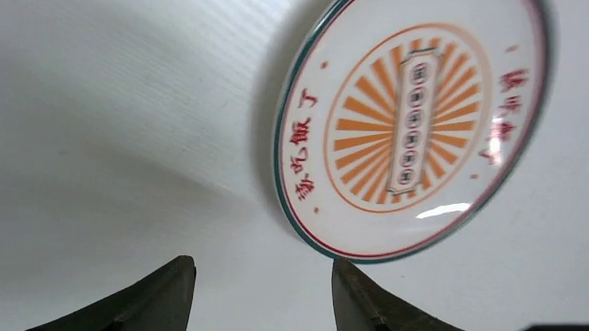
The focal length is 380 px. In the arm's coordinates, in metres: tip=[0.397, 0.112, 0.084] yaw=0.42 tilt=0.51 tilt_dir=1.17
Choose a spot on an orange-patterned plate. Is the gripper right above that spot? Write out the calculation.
Orange-patterned plate: pixel (417, 122)
Spot straight below the gripper: (217, 191)
Error right in the image ≈ 0.121 m
Error up in the image ≈ 0.026 m
Image right, in the arm's axes = (cos(yaw), sin(yaw)) = (cos(0.42), sin(0.42)) = (0.913, 0.408)
Image up, in the arm's axes = (-sin(yaw), cos(yaw)) = (-0.408, 0.913)
Move = error right · image right + error up · image up = 0.121 · (0.913, 0.408) + 0.026 · (-0.408, 0.913) = (0.100, 0.073) m
New position = tip + move = (0.397, 0.112) + (0.100, 0.073) = (0.497, 0.185) m
Length of the move = √(0.100² + 0.073²) = 0.124 m
Lined up (within 0.02 m)? 0.124 ≥ 0.02, so no
